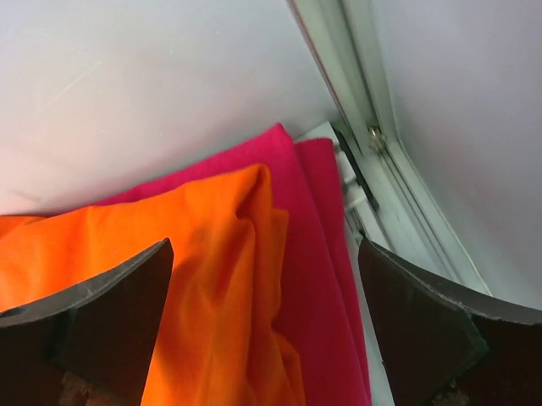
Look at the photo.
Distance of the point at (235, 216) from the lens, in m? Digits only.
0.150
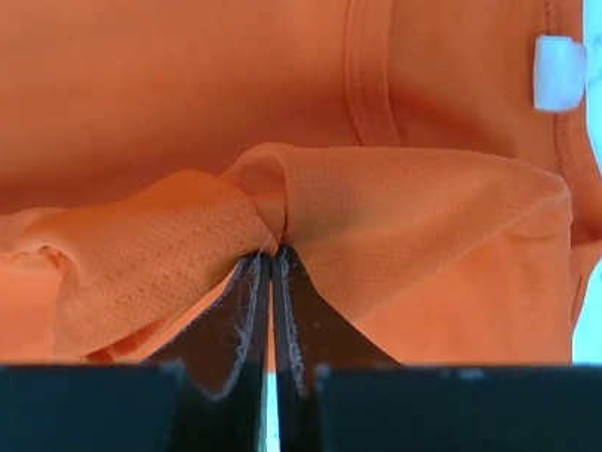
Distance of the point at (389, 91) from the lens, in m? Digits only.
0.217
